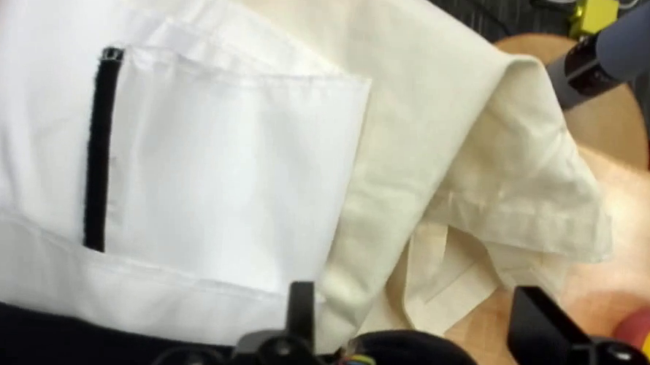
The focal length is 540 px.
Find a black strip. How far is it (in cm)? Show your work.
Location: (112, 59)
Endpoints: (90, 248), (110, 48)
Apparent span = √((110 − 90)² + (248 − 48)²) = 201 px
Physical span ≈ 9.2 cm
Depth = focal length × physical span / apparent span = 540 × 9.2 / 201 = 24.7 cm
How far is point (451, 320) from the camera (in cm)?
39.7
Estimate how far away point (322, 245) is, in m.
0.288
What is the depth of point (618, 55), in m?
0.663
